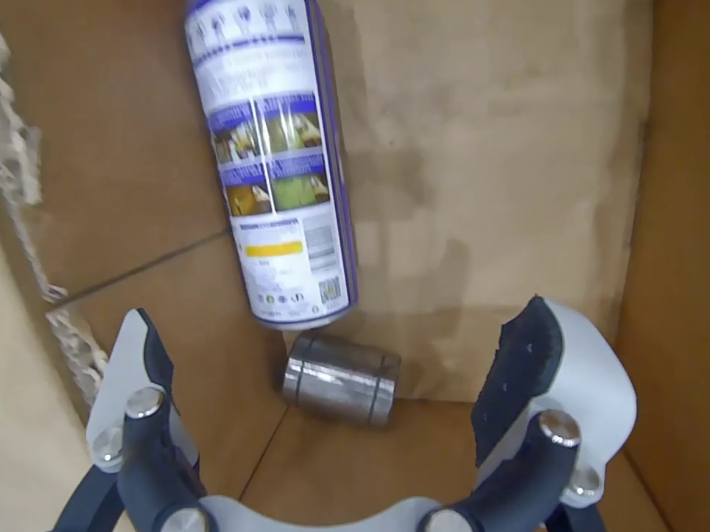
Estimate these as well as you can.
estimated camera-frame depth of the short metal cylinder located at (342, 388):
0.213 m.
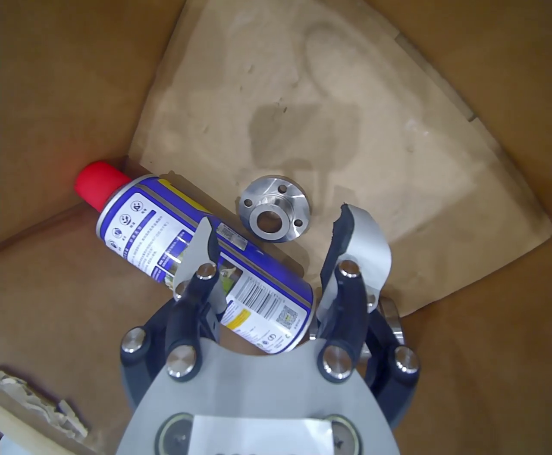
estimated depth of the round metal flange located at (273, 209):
0.146 m.
